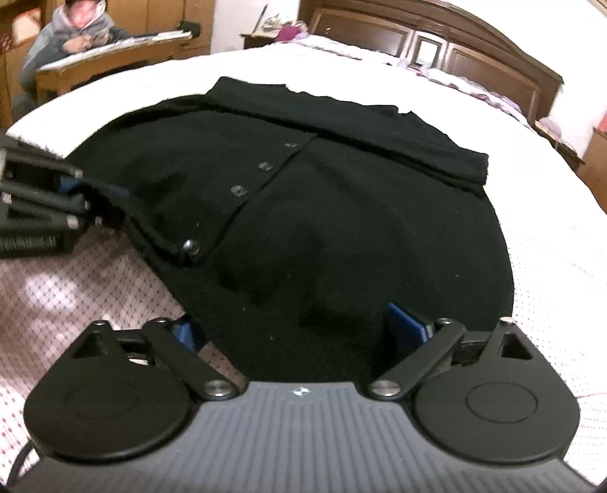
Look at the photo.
Question: Where along the depth axis is the spot at 463,285, counting from the camera in inches?
Answer: about 7.3 in

Question: I want to know how far the spot at 481,187 is from the camera. (in inches)
Answer: about 12.4 in

Question: Which has the lower depth value, the spot at 195,182 or the spot at 480,45?
Answer: the spot at 195,182

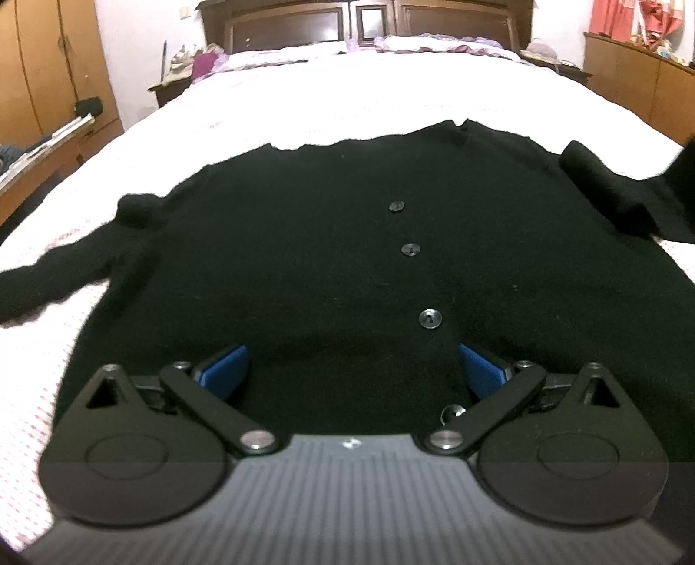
Question: Where along the depth axis is the spot at 251,195, counting from the camera in inches?
Answer: about 11.0 in

Question: I want to know how far the spot at 387,26 is from the camera. (in inches)
Answer: about 59.8 in

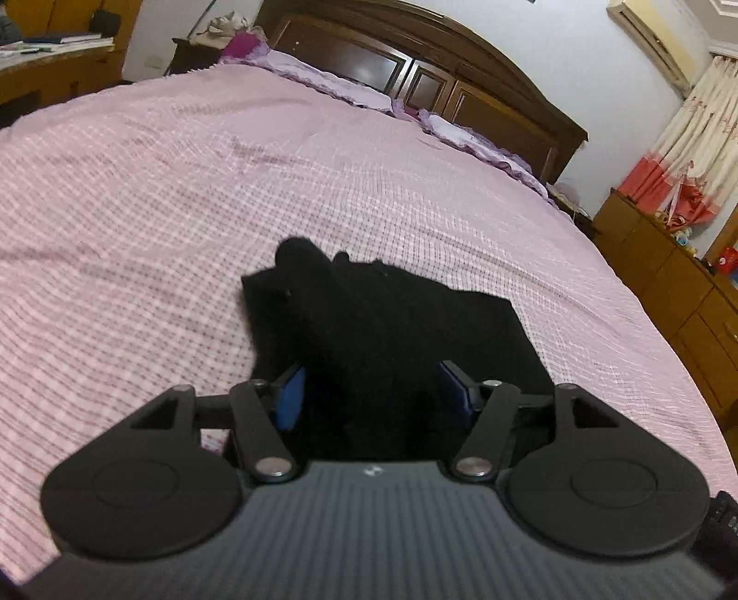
Question: Where along the depth axis is the spot at 598,151, counting from the camera in inches?
Answer: about 74.6 in

Question: I want to know how far the spot at 152,44 is from the camera. (in inches)
Answer: about 58.7 in

